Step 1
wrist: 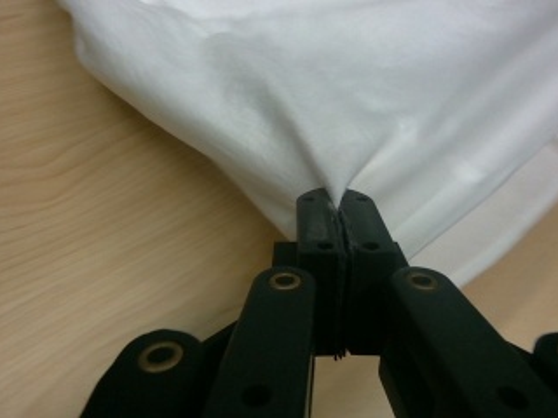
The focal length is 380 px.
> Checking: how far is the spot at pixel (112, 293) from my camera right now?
Roughly 17.7 cm
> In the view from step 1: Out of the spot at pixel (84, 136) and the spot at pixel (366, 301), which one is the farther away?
The spot at pixel (84, 136)
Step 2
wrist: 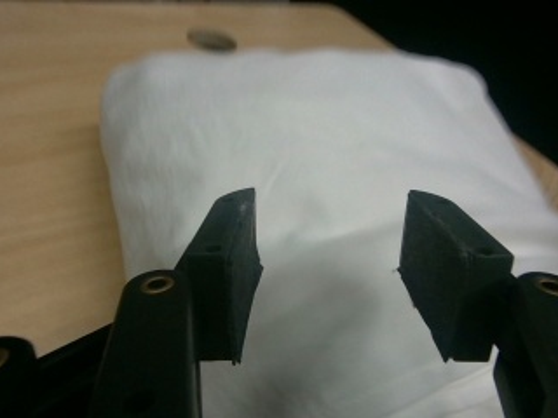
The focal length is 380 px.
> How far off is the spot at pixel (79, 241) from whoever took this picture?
Roughly 19.5 cm
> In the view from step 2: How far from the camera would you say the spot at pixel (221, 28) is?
Roughly 41.0 cm
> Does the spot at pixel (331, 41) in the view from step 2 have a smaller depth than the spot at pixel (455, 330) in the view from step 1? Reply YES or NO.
NO
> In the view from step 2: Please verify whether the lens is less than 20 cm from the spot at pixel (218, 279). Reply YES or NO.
YES
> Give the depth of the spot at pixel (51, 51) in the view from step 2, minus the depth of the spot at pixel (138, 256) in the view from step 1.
12.1 cm
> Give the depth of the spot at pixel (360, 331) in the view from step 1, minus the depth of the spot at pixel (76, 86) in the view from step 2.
-20.0 cm
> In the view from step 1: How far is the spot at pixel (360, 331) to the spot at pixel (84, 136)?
Roughly 20.3 cm
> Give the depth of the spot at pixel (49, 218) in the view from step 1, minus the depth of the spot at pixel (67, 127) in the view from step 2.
-6.0 cm
